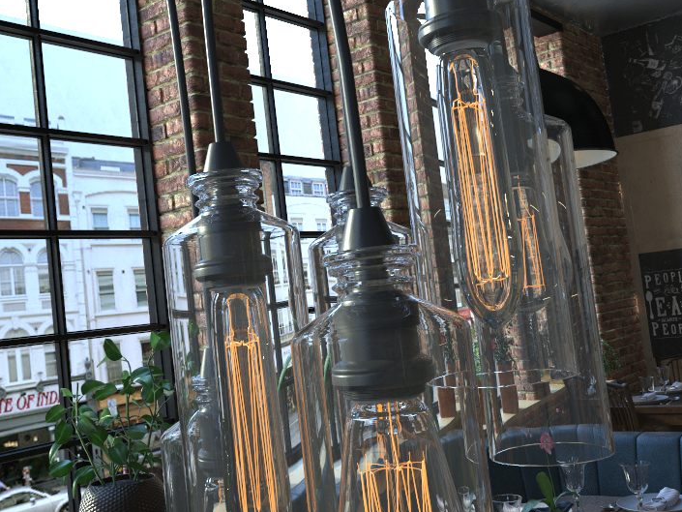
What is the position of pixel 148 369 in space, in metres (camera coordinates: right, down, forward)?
(-0.60, 0.35, 2.63)

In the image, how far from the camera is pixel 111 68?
305 centimetres

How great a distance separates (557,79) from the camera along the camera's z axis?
8.53ft

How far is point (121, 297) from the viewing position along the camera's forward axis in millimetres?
2954

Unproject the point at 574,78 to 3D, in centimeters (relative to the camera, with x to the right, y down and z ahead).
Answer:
(160, -123, 609)

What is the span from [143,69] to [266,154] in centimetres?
73

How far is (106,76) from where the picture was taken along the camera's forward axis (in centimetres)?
302

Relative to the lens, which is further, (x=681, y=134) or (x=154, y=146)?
(x=681, y=134)

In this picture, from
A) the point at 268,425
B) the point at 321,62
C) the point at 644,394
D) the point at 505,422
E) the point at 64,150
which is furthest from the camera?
the point at 644,394

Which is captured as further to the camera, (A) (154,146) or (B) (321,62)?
(B) (321,62)

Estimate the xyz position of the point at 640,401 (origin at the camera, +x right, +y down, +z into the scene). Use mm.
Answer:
(1777, 863, 5288)

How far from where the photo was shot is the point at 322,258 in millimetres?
371

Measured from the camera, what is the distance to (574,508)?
10.7 feet

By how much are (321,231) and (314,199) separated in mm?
160

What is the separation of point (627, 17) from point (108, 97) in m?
4.51

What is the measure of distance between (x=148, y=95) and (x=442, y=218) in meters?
2.83

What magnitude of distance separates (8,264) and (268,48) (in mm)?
1673

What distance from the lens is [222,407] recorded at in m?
0.44

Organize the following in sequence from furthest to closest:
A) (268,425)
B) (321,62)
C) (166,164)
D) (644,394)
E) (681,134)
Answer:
(681,134) > (644,394) > (321,62) > (166,164) > (268,425)

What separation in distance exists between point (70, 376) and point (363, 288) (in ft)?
8.32

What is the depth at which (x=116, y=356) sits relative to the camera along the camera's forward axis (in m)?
2.75

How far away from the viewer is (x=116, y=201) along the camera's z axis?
299 cm

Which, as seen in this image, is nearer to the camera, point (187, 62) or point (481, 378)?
point (481, 378)
